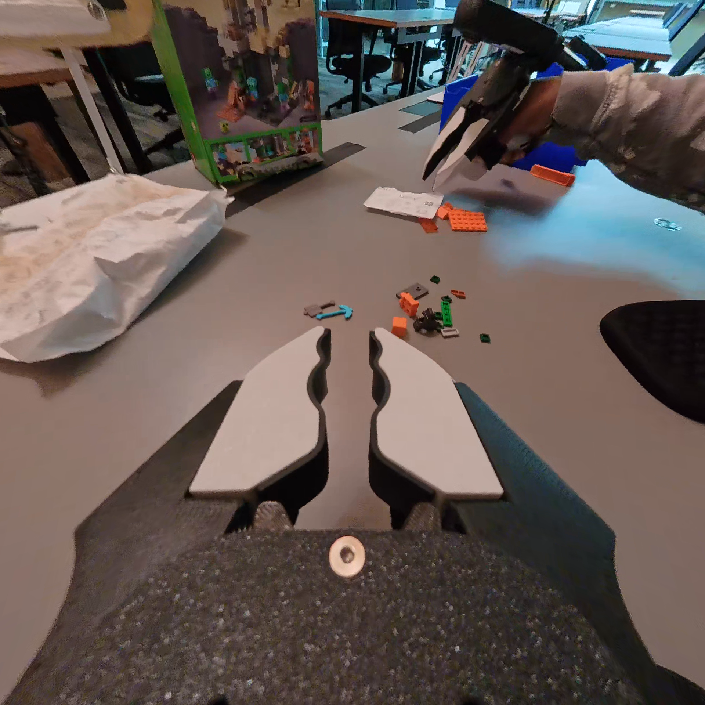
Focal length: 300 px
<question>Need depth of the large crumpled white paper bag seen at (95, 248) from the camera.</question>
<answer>24.5 cm.</answer>
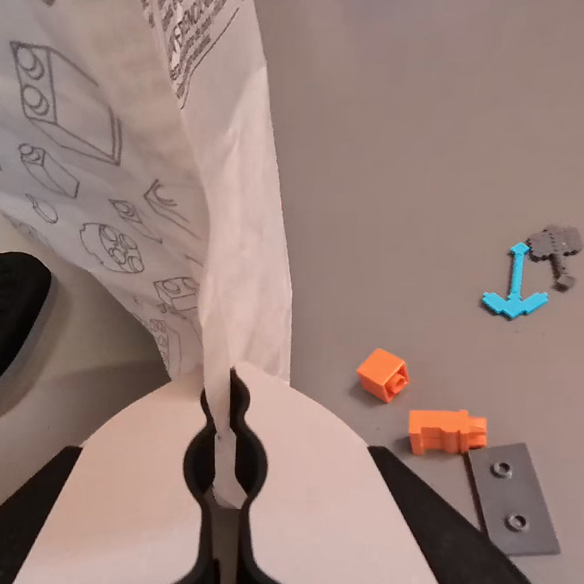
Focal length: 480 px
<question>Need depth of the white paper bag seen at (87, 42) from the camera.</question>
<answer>8.9 cm.</answer>
